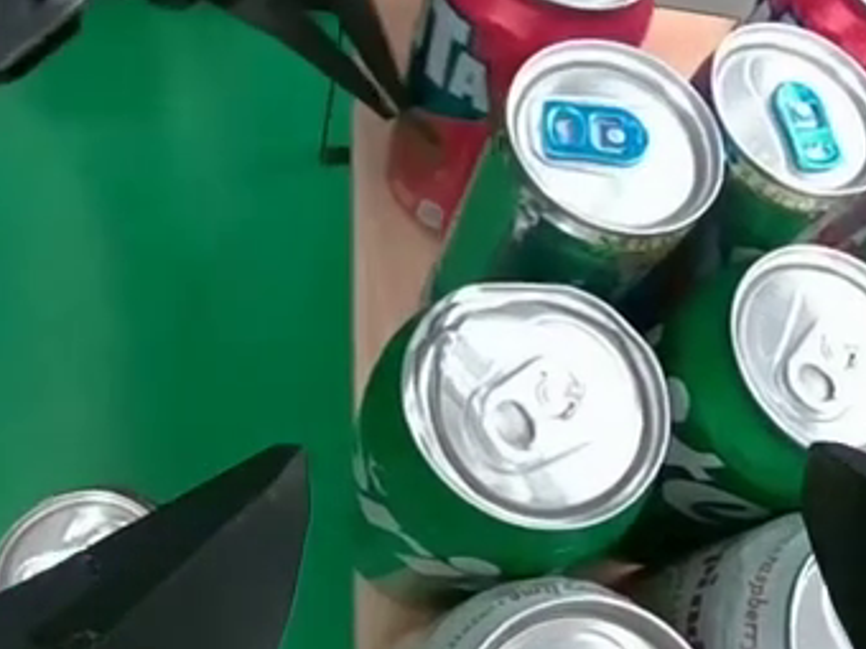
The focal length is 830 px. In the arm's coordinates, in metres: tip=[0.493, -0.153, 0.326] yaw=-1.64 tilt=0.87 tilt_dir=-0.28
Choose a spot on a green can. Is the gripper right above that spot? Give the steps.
Green can: pixel (510, 431)
Going straight down, the gripper lands at: (465, 585)
Error right in the image ≈ 0.004 m
Error up in the image ≈ 0.025 m
Image right, in the arm's axes = (cos(yaw), sin(yaw)) = (cos(-1.64), sin(-1.64)) = (-0.069, -0.998)
Image up, in the arm's axes = (-sin(yaw), cos(yaw)) = (0.998, -0.069)
Move = error right × image right + error up × image up = 0.004 × (-0.069, -0.998) + 0.025 × (0.998, -0.069) = (0.025, -0.006) m
Goal = tip + move = (0.493, -0.153) + (0.025, -0.006) = (0.518, -0.159) m
Distance to move = √(0.025² + (-0.006)²) = 0.026 m
Lined up (within 0.02 m)? 0.026 ≥ 0.02, so no
